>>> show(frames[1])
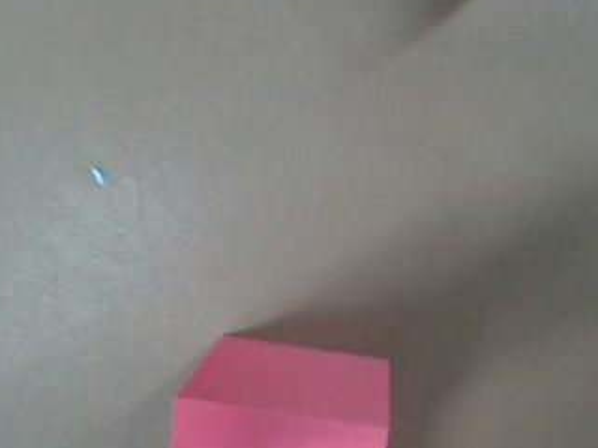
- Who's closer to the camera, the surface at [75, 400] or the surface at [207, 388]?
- The surface at [207, 388]
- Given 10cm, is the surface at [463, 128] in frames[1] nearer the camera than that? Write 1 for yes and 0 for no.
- 0
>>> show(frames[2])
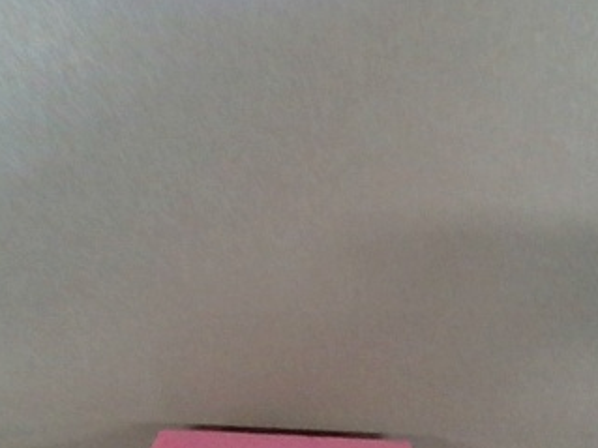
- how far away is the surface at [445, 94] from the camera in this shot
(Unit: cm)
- 16.1cm
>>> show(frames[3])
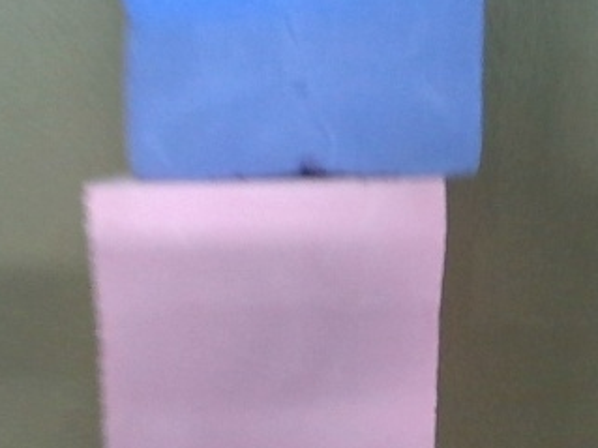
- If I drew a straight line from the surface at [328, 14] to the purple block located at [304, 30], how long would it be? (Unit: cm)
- 0.5cm
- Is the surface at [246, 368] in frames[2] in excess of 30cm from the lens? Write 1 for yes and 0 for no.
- 0
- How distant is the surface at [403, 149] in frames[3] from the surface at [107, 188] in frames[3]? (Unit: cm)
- 5.5cm
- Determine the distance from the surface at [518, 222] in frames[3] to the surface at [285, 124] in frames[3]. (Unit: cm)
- 7.2cm
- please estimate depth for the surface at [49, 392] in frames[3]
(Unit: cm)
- 19.5cm
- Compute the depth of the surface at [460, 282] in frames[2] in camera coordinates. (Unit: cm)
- 16.6cm
